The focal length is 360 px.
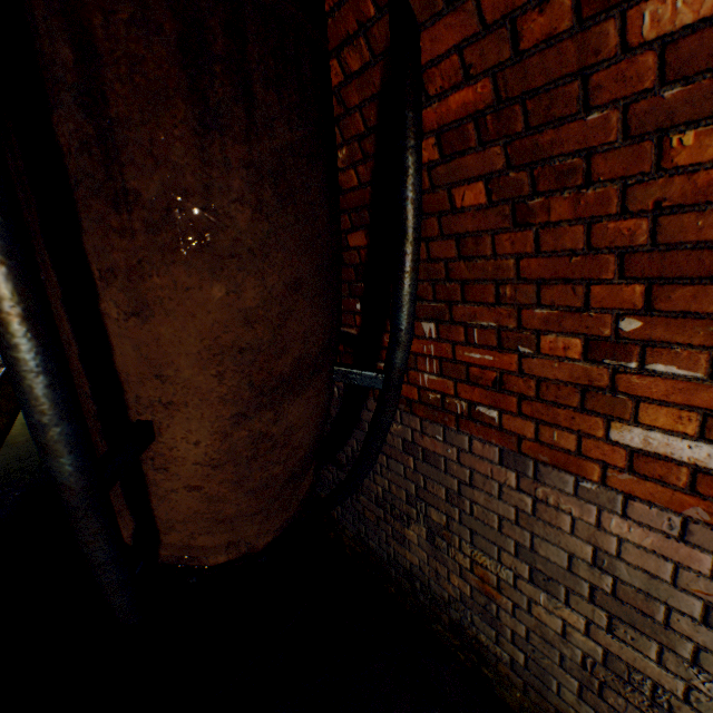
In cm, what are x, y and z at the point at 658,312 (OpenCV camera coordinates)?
(87, -13, 102)

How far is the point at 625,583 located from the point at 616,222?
129cm

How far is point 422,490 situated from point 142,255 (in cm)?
185

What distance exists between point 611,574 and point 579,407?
0.67 m

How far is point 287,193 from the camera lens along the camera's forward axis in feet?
3.29

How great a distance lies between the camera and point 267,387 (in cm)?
114

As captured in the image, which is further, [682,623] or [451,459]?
[451,459]

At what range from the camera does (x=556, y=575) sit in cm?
154

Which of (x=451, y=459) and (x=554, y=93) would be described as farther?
(x=451, y=459)

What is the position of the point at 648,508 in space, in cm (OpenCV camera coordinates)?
(98, 51, 120)

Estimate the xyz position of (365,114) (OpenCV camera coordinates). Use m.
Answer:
(0.04, -0.96, 1.41)

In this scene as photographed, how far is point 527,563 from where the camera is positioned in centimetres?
165

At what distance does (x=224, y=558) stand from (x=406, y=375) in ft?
4.10

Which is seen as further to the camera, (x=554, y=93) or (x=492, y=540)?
(x=492, y=540)

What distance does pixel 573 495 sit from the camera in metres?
1.39

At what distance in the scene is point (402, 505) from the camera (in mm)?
2297

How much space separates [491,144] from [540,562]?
1.70 m

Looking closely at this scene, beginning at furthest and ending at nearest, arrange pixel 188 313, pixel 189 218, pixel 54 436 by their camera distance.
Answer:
pixel 188 313
pixel 189 218
pixel 54 436

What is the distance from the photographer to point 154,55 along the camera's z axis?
0.78m

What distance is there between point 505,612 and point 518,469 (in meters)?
0.86

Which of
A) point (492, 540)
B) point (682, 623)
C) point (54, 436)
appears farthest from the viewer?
point (492, 540)

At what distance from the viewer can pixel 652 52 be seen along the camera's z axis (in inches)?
31.7

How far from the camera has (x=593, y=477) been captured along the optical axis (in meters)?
1.32
